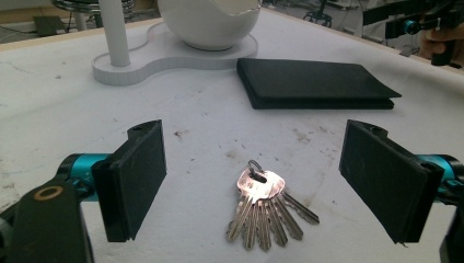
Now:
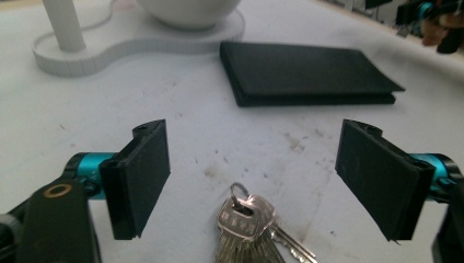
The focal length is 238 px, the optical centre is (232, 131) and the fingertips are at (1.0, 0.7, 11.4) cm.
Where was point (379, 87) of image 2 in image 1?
[377, 93]
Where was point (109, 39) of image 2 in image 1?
[148, 58]
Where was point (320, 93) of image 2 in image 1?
[323, 97]
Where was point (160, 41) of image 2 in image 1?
[187, 58]
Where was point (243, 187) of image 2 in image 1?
[257, 164]
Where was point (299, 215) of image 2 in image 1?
[305, 188]
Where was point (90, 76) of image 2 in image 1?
[133, 85]
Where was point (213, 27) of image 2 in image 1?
[231, 48]
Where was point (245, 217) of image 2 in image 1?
[260, 183]
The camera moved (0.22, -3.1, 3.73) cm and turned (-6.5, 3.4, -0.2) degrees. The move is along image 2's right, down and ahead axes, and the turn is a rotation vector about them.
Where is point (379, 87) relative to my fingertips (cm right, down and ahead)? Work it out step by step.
In image 1: (377, 93)
Lens distortion: small
With the camera's turn undone = (377, 93) rotated by (6.5, -3.4, 0.2) degrees = (362, 67)
Parallax in y = 67 − 87 = -20 px
Pixels from centre = 67 − 131 = -64 px
Depth = (focal length × move down − pixels from centre × move ahead) / parallax = (238 × (-3.1) − (-64) × 3.73) / (-20) = (-737.8 − (-238.72)) / (-20) = -499.08 / (-20) = 25.0 cm
Right of the camera ≈ 15.6 cm
Down from the camera ≈ -4.7 cm
Offset = (right, down, depth) − fingertips = (15.6, -4.7, 25.0) − (1.0, 0.7, 11.4) = (14.6, -5.4, 13.6) cm
Between the fingers? no
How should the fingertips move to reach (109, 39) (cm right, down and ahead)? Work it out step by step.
In image 1: (148, 58)
Lens distortion: small
With the camera's turn undone = (148, 58) rotated by (6.5, -3.4, 0.2) degrees = (128, 25)
Parallax in x = 128 − 109 = 19 px
Pixels from centre = 128 − 232 = -104 px
Depth = (focal length × move right − pixels from centre × move ahead) / parallax = (238 × 0.22 − (-104) × 3.73) / 19 = (52.36 − (-387.92)) / 19 = 440.28 / 19 = 23.2 cm
Right of the camera = (x − centre x) × depth / focal length = (109 − 232) × 23.2 / 238 = -12.0 cm
Down from the camera = (y − centre y) × depth / focal length = (39 − 131) × 23.2 / 238 = -9.0 cm
Offset = (right, down, depth) − fingertips = (-12.0, -9.0, 23.2) − (1.0, 0.7, 11.4) = (-13.0, -9.7, 11.8) cm
Between the fingers? no
